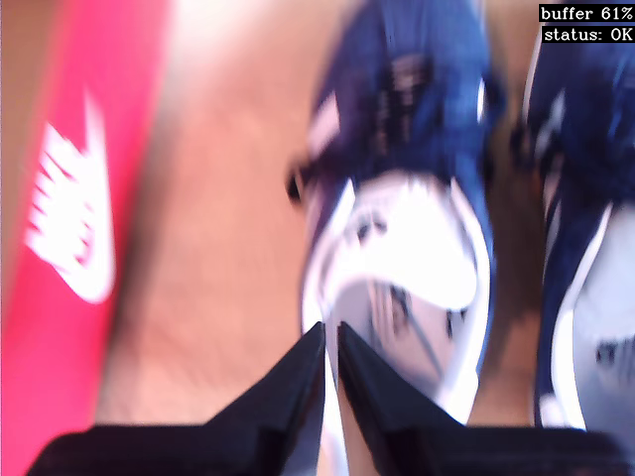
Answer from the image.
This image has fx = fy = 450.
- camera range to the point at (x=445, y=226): 17.7 cm.
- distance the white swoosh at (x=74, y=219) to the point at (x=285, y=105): 13.9 cm.
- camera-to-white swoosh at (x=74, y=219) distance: 24.8 cm.
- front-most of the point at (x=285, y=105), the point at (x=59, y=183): The point at (x=59, y=183).
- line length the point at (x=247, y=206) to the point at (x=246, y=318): 7.0 cm.
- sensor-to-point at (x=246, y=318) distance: 27.9 cm.
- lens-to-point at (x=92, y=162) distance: 25.6 cm.
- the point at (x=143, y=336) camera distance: 29.4 cm.
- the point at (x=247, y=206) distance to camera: 28.5 cm.
